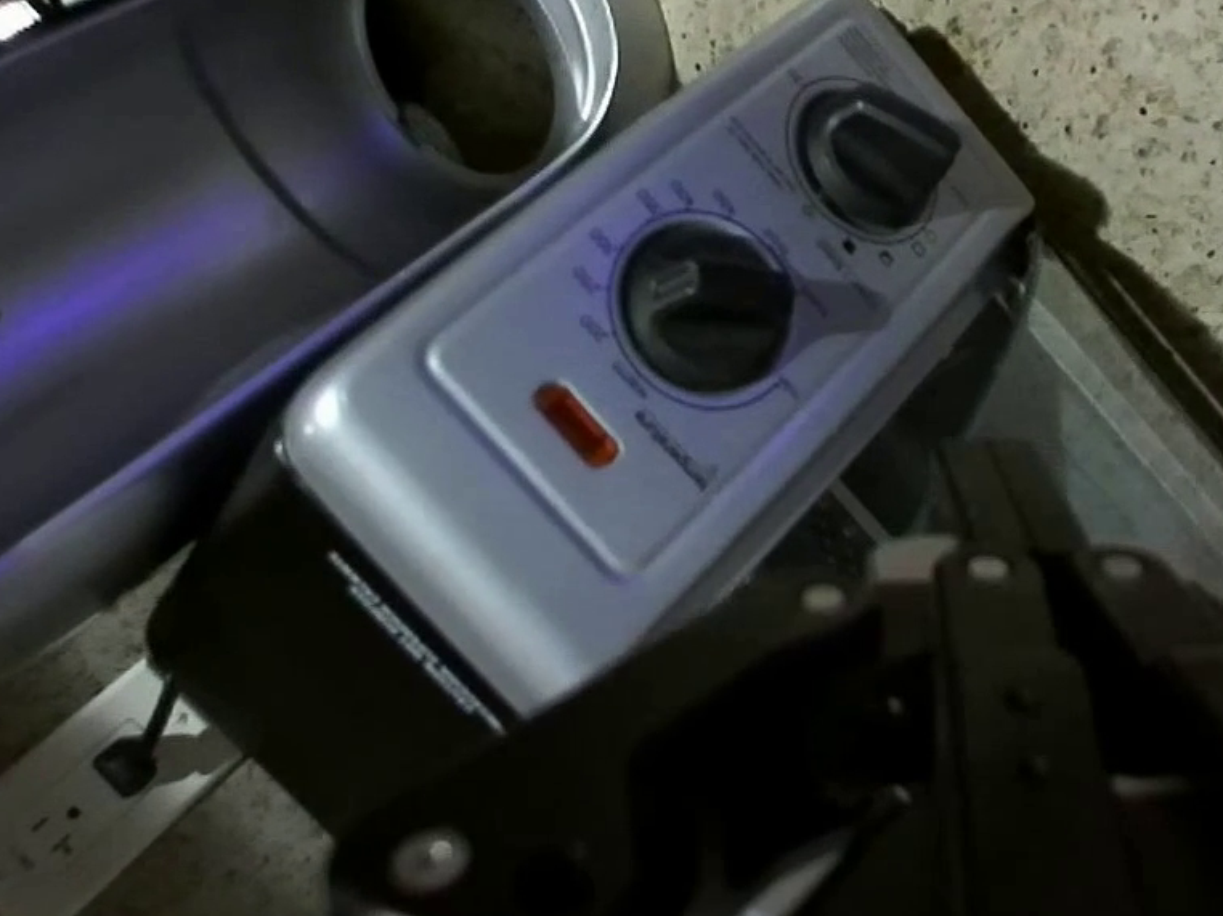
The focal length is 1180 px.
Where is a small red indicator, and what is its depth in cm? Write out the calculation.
Position in the image: (585, 435)
Edges: (541, 385), (611, 463)
Span in the image = √((611 − 541)² + (463 − 385)²) = 105 px
Physical span ≈ 2.1 cm
Depth = focal length × physical span ÷ span in the image = 1180 × 2.1 ÷ 105 = 23.6 cm
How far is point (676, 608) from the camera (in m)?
0.23
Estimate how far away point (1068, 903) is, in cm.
7.3
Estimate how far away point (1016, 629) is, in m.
0.12
